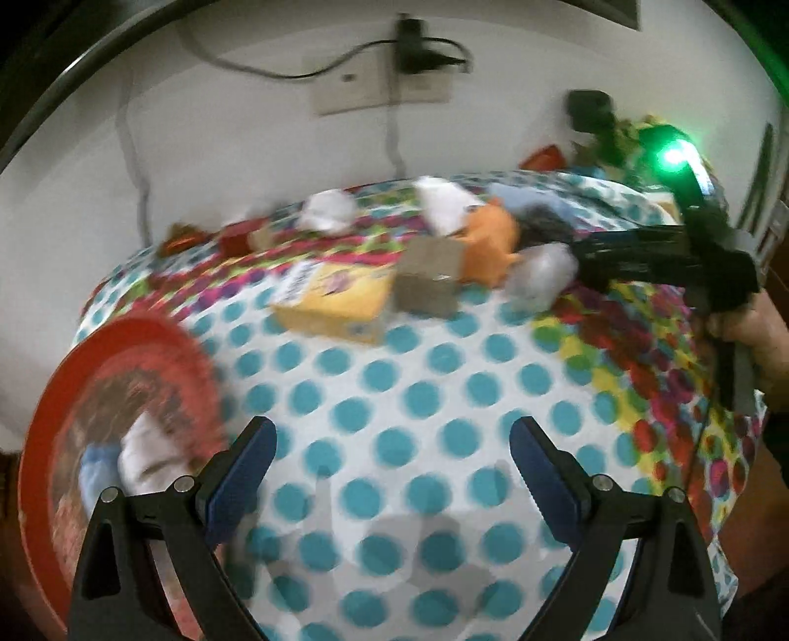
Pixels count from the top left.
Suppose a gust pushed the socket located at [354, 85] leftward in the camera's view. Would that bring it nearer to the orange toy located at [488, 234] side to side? no
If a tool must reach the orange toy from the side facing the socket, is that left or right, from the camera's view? left
